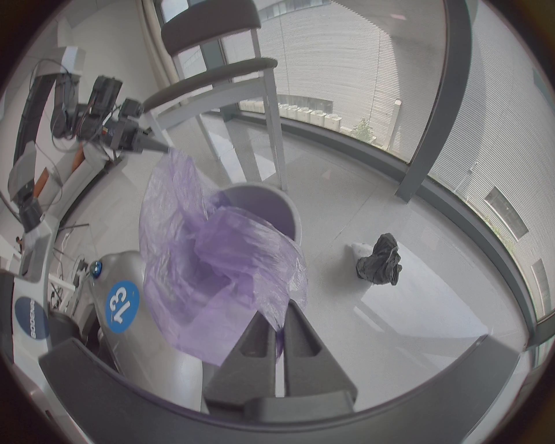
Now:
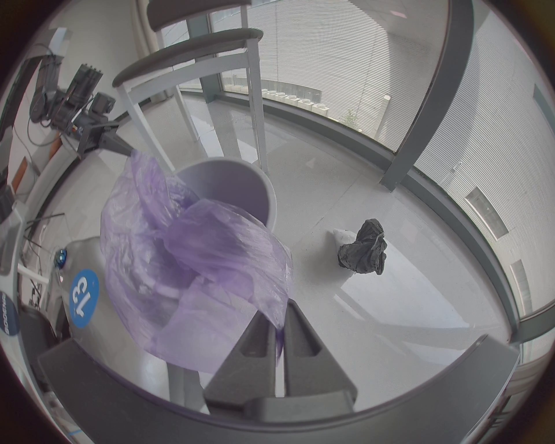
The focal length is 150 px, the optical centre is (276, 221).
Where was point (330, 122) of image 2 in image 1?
[343, 137]
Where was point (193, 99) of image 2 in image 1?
[211, 118]
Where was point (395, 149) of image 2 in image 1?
[408, 159]
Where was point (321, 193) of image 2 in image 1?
[338, 207]
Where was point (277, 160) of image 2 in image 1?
[296, 177]
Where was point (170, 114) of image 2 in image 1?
[191, 133]
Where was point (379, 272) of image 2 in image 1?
[394, 283]
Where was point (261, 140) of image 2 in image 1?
[280, 160]
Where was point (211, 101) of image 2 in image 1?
[228, 120]
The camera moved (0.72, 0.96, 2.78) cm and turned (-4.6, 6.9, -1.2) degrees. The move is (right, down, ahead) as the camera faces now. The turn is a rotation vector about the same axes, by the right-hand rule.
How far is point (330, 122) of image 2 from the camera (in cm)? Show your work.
In image 1: (343, 137)
Lens distortion: too large to triangulate
Depth ≈ 61.7 cm
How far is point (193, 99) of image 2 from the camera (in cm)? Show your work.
In image 1: (211, 118)
Lens distortion: too large to triangulate
Depth ≈ 116.7 cm
